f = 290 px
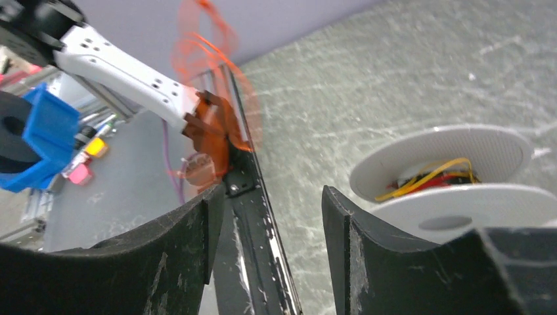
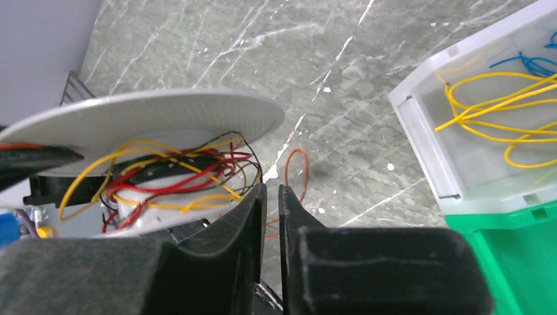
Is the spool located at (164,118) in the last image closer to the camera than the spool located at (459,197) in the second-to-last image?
yep
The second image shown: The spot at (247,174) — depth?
38.6 centimeters
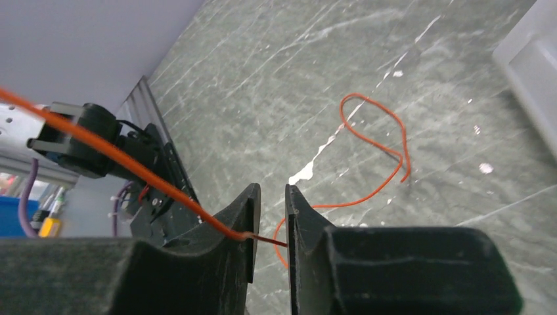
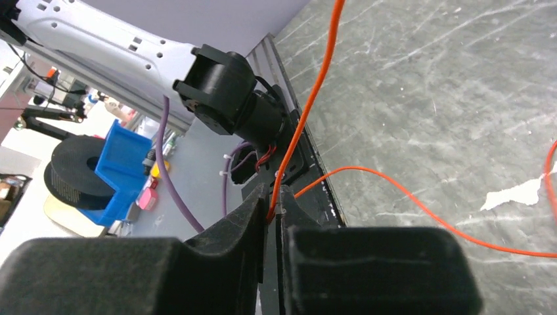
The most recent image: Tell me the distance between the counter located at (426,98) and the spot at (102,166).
68.0 centimeters
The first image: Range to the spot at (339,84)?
61.2 centimeters
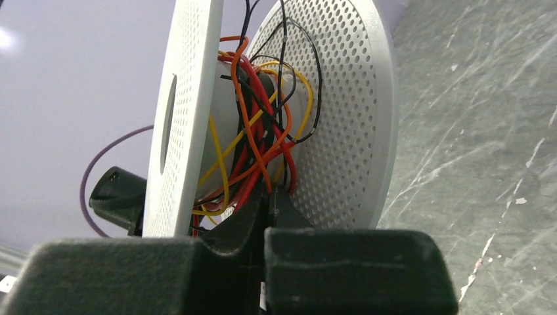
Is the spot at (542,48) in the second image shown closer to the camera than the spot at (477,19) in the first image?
yep
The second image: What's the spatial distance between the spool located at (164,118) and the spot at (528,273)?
31.6 centimeters
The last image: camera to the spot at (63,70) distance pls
64.0 centimeters
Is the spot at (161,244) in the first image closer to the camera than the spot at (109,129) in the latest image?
yep
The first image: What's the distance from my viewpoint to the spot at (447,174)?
30.4 centimeters
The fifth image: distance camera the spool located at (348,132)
12.0 centimeters
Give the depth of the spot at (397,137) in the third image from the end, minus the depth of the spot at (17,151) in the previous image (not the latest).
-201.7 centimeters
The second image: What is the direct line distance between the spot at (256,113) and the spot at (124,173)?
9.6 centimeters
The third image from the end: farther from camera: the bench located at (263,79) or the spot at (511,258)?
the bench located at (263,79)
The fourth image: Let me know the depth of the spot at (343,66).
39.5 centimeters
